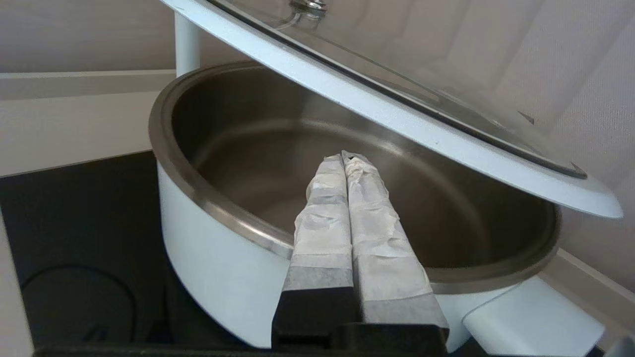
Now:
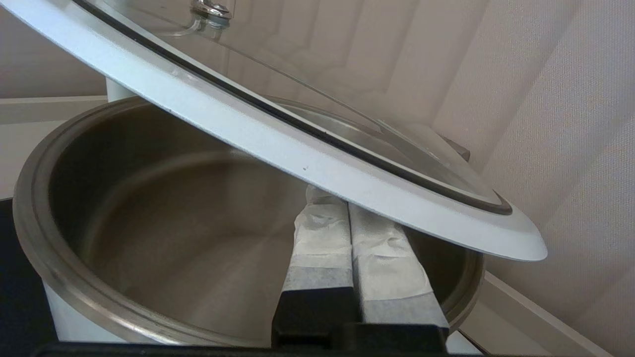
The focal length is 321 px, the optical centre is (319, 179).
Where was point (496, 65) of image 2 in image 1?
[570, 31]
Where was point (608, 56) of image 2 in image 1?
out of view
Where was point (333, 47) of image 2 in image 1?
[392, 19]
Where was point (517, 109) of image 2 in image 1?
[591, 76]
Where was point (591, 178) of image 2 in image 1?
out of view
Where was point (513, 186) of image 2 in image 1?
[581, 154]
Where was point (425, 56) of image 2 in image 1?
[491, 24]
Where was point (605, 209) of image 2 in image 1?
out of view
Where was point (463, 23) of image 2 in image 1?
out of view
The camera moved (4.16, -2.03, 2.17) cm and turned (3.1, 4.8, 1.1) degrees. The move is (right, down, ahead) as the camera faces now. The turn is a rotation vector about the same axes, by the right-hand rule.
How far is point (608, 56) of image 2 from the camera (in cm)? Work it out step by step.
In image 1: out of view, so can't triangulate
Estimated depth: about 27.1 cm
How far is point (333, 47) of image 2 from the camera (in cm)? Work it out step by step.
In image 1: (392, 19)
Lens distortion: small
Without the rotation = (392, 19) rotated by (-3.1, -4.8, -1.1) degrees = (360, 41)
Disparity in x = 360 - 333 = 27 px
Pixels from centre = 360 - 319 = 41 px
Depth = (focal length * move right - pixels from centre * move ahead) / disparity = (321 * 4.16 - 41 * 2.17) / 27 = (1335.36 - 88.97) / 27 = 1246.39 / 27 = 46.2 cm
